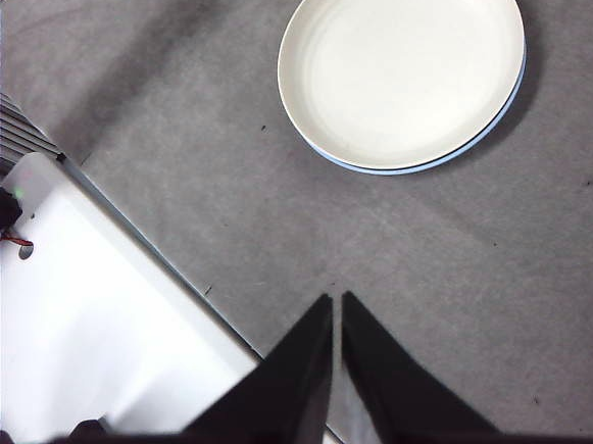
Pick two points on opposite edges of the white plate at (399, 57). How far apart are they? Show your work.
Physical size ≈ 20.9 cm
Edges: (278, 64), (525, 64)
Apparent size = 525 - 278 = 247 px
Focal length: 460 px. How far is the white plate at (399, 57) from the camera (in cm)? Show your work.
Distance from the camera = focal length * physical size / apparent size = 460 * 20.9 / 247 = 38.9 cm
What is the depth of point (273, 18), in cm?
47.7
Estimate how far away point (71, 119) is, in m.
0.52
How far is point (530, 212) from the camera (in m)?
0.34
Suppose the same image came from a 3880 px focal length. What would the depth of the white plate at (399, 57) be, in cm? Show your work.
Distance from the camera = focal length * physical size / apparent size = 3880 * 20.9 / 247 = 328.3 cm
